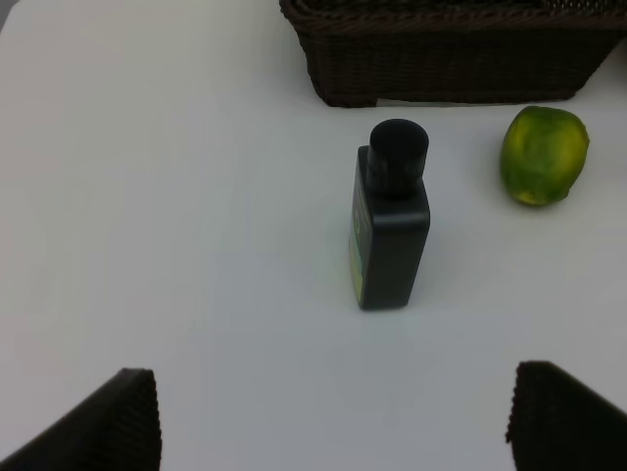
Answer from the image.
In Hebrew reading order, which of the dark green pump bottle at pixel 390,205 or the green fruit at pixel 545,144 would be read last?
the dark green pump bottle
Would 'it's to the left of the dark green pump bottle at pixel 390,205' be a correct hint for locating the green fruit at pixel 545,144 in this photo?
no
